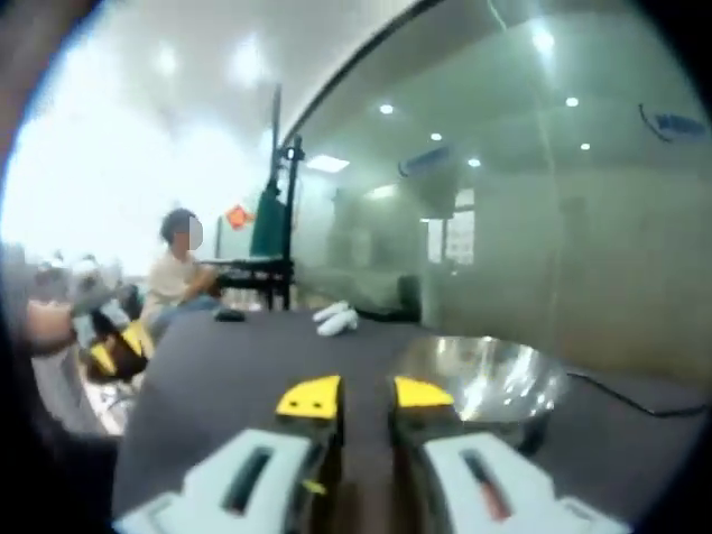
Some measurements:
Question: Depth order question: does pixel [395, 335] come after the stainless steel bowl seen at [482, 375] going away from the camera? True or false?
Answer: True

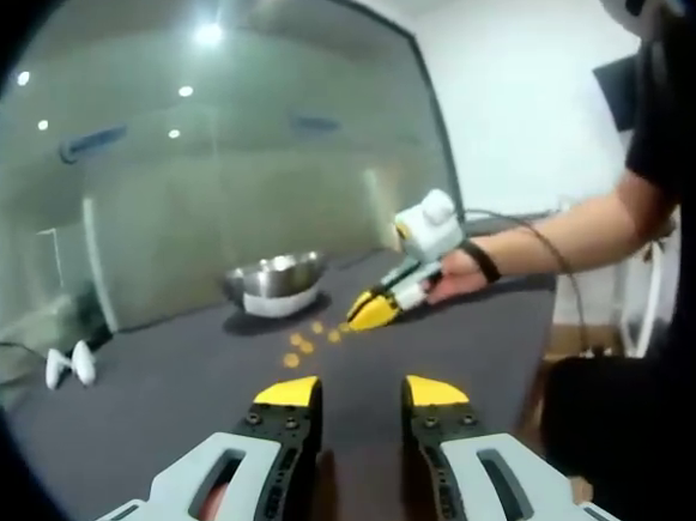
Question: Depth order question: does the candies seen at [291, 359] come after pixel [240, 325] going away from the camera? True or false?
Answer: False

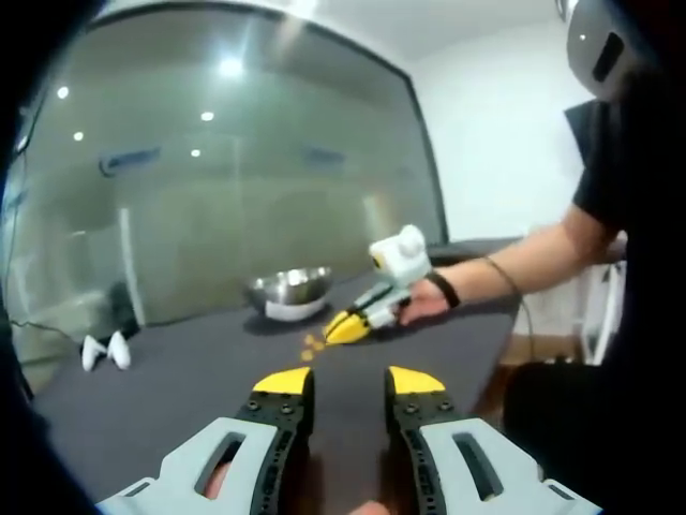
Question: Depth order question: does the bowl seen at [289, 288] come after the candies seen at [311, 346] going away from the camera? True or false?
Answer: True

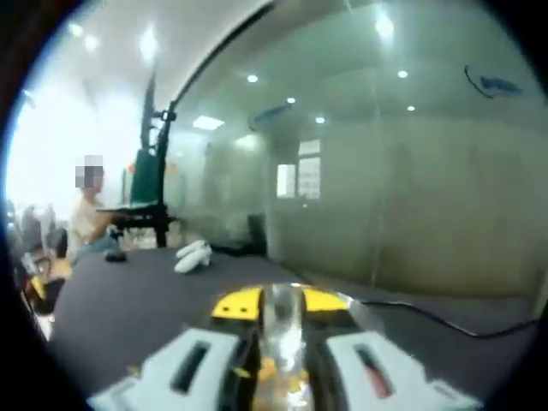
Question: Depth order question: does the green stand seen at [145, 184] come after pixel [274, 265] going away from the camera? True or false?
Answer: True

